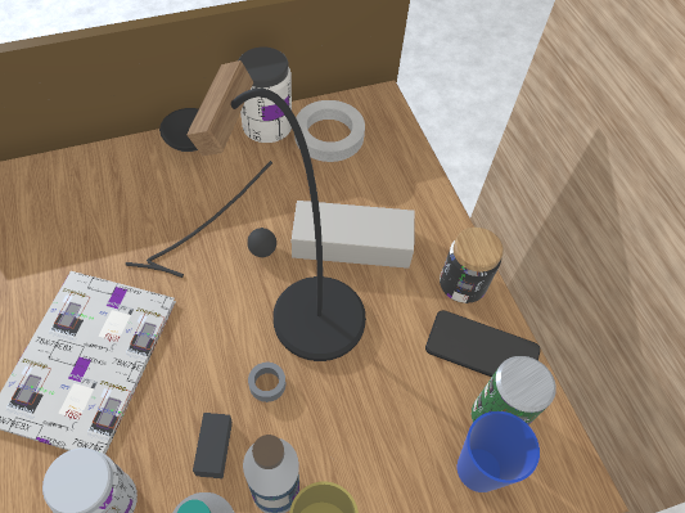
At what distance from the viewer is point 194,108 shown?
1.00 m

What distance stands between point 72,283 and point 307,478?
42.5 cm

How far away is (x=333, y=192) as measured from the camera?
95.5 cm

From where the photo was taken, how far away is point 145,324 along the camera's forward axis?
79.9 cm

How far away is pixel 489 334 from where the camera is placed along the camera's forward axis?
0.82 m

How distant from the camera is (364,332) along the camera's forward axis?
82.2cm

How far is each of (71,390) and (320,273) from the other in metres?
0.35

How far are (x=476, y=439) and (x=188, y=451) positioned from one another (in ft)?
1.14

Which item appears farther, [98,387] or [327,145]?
[327,145]

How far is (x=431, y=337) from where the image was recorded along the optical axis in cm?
81.4

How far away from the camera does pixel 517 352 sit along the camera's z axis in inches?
31.82

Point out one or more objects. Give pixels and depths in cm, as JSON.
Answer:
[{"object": "bottle", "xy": [271, 473], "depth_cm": 56.7}, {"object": "can", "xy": [517, 390], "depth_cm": 65.7}]

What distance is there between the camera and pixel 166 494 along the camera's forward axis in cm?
68.9

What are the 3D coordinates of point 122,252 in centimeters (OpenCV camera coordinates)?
(-32.3, -0.5, 87.2)

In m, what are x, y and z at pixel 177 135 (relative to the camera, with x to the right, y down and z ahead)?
(-0.273, -0.199, 0.999)

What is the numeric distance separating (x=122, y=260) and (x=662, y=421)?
0.95m
